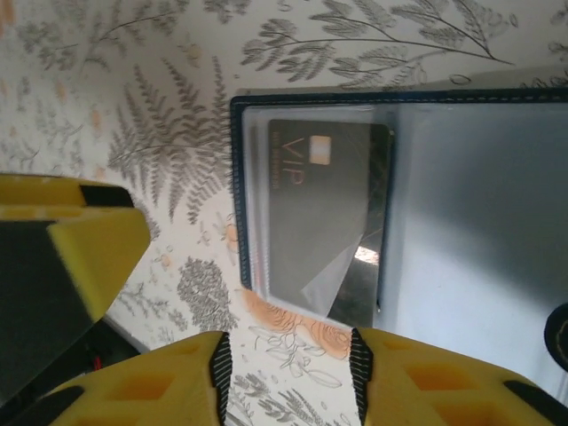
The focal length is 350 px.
How far must the fingertips go to be at the black VIP credit card @ (318, 213)? In cm, please. A rough figure will do.
That's about 6 cm.
